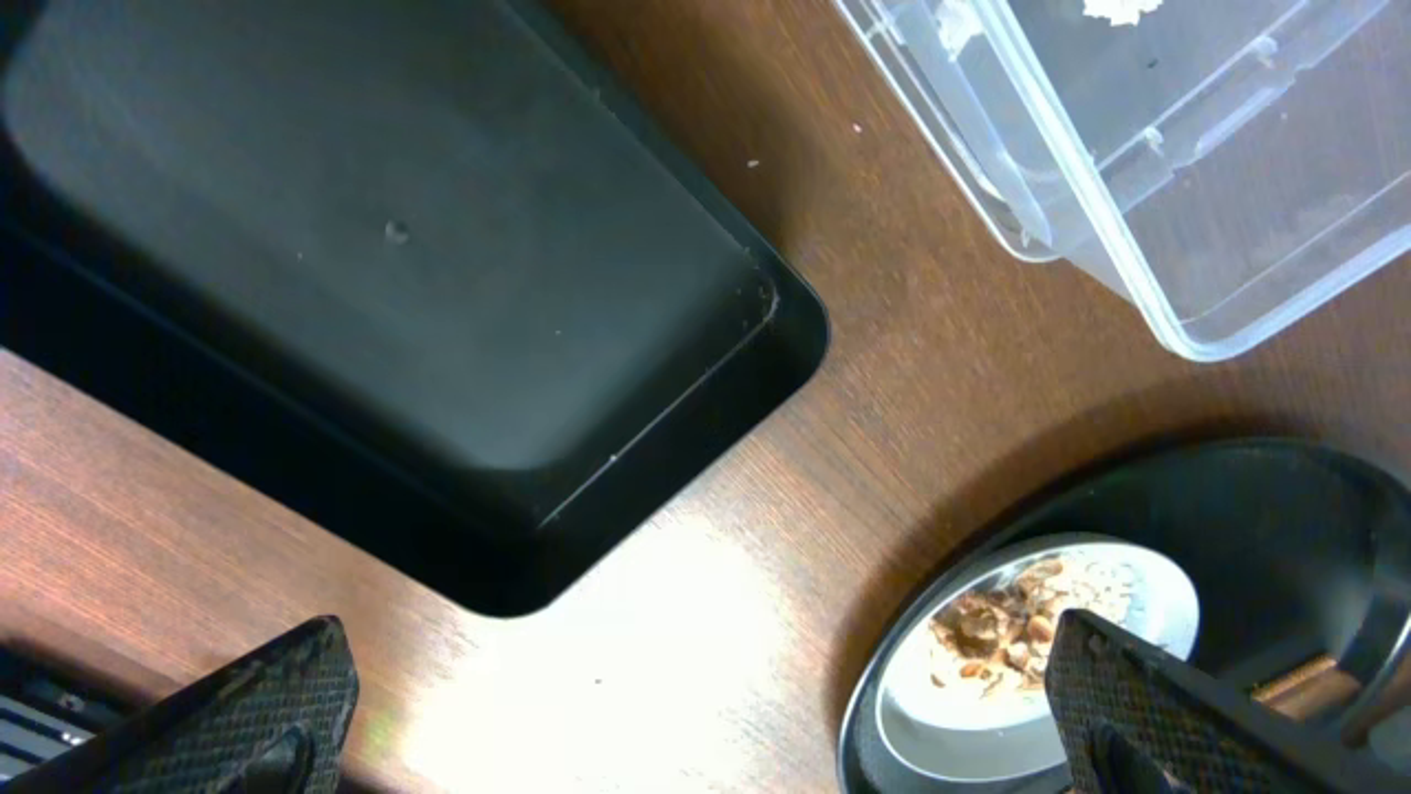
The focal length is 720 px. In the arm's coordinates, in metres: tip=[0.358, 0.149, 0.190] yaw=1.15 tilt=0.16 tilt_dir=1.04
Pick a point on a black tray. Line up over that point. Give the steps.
Black tray: pixel (380, 263)
Where the gripper would land: (627, 253)
Gap right in the picture ≈ -0.087 m
Gap up in the picture ≈ -0.001 m
Picture right, in the arm's axes = (cos(yaw), sin(yaw)) = (cos(1.15), sin(1.15)) = (0.408, 0.913)
Picture up, in the arm's axes = (-sin(yaw), cos(yaw)) = (-0.913, 0.408)
Move = gap right · picture right + gap up · picture up = -0.087 · (0.408, 0.913) + (-0.001) · (-0.913, 0.408) = (-0.035, -0.080) m
New position = tip + move = (0.358, 0.149) + (-0.035, -0.080) = (0.323, 0.069) m
Distance to move = √((-0.035)² + (-0.080)²) = 0.087 m
Lined up to begin with (within 0.02 m)? 0.087 ≥ 0.02, so no
